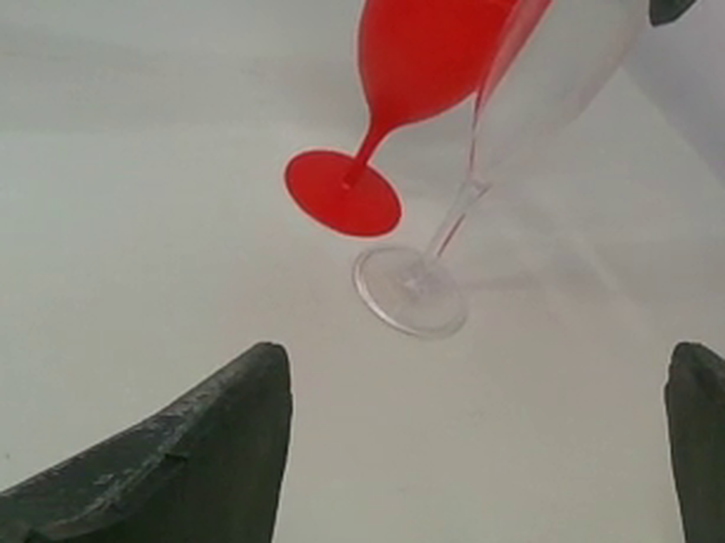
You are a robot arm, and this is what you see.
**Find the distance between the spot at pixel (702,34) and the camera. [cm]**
86.1 centimeters

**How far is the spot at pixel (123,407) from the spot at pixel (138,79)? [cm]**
24.0 centimeters

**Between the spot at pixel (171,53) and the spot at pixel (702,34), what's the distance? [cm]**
52.9 centimeters

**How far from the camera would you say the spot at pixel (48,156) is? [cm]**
48.9 centimeters

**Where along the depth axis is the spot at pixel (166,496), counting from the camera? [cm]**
9.4 centimeters

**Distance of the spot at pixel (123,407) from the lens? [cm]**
40.1 centimeters

